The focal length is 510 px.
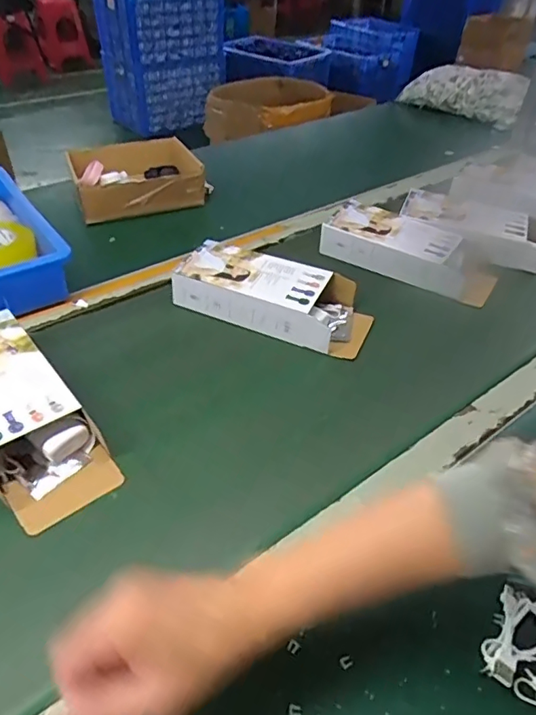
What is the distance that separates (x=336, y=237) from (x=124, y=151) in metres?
0.47

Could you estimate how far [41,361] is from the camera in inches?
20.84

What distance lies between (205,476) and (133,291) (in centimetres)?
27.8

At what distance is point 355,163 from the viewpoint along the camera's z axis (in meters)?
1.35

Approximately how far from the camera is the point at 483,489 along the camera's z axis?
0.32m

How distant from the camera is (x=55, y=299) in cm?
65.9

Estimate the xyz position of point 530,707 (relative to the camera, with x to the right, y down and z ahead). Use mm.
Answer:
(183, 244, 359)

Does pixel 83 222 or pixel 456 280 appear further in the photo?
pixel 83 222

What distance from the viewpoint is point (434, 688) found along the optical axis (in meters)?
0.37

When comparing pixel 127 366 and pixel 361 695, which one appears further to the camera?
pixel 127 366

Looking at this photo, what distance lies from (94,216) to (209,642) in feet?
2.34

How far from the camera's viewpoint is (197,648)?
0.934 feet

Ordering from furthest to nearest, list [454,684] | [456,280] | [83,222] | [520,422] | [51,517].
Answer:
[83,222] > [456,280] > [520,422] > [51,517] > [454,684]

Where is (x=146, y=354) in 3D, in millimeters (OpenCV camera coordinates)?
(-147, -4, 619)

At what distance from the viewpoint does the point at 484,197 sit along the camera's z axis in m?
0.85

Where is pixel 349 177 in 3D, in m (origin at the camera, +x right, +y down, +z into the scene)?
(0.221, -0.491, 1.402)

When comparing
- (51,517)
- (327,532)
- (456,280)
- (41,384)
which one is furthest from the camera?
(456,280)

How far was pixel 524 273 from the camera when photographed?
2.483ft

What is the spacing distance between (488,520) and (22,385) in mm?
426

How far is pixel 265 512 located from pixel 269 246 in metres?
0.41

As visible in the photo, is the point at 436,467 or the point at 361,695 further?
the point at 436,467

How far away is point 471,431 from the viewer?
0.54 meters

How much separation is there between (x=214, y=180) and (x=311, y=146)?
0.34 metres
